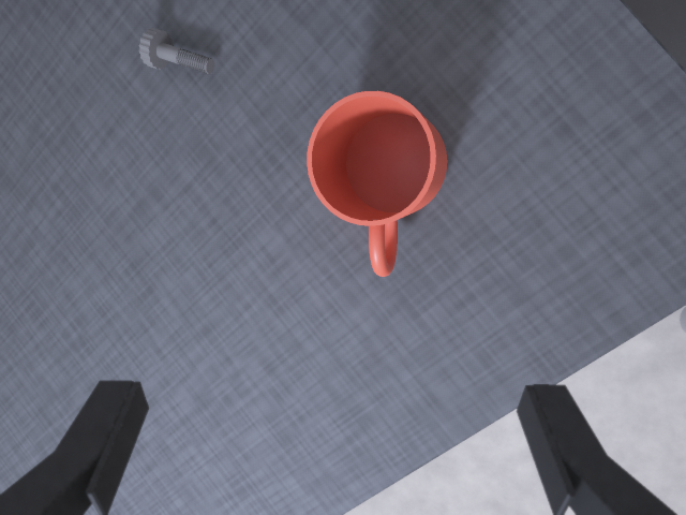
Of the pair the bolt at (164, 52) and point (55, 421), the one farther out is point (55, 421).
Between the mug at (375, 166) and point (238, 457), the one that comes first in depth is the mug at (375, 166).
Relative to the camera, point (671, 38) is deeper than point (20, 107) by forty-three centimetres.
The straight-line distance between point (20, 107) and the bolt at (164, 52) is eighteen centimetres.
Point (131, 203) lies at roughly forty-two centimetres from the camera.
Between point (208, 124) and point (596, 312), the object deeper in the scene is point (208, 124).
The mug at (375, 166) and point (208, 124) sit about fourteen centimetres from each other.
